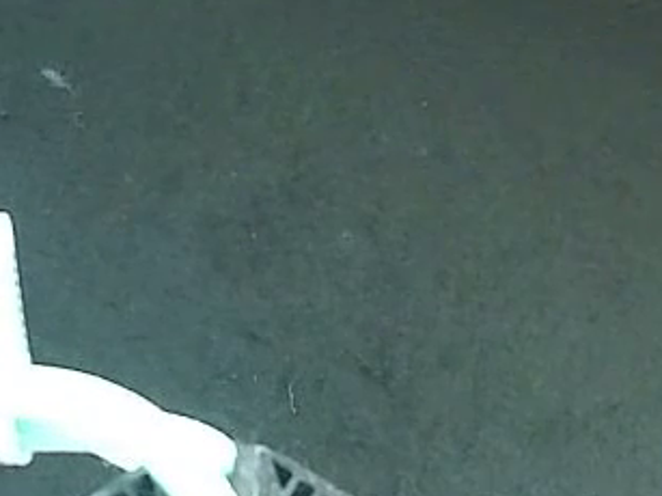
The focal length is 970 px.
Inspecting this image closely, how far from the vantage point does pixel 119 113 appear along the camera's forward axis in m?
0.353

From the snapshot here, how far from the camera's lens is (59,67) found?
1.188 ft

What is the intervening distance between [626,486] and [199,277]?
15.6 centimetres

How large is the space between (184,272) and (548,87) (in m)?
0.145

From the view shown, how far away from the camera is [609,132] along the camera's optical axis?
1.152 feet

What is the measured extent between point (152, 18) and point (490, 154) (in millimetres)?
133

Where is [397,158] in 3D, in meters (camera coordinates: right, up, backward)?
(0.023, 0.031, -0.345)

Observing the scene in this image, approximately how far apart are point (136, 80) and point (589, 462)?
0.206 metres

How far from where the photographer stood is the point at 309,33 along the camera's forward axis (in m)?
0.359

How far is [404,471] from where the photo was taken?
312 mm

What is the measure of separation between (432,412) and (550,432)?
3.9cm

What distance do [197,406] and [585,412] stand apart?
128 millimetres

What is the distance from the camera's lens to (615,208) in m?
0.342

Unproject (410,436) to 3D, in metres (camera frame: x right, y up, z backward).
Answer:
(0.026, -0.062, -0.315)

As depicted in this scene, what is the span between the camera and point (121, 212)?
339 millimetres

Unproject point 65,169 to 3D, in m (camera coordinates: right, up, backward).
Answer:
(-0.094, 0.028, -0.346)

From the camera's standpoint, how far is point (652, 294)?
1.089 ft

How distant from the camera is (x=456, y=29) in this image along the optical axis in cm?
36.1
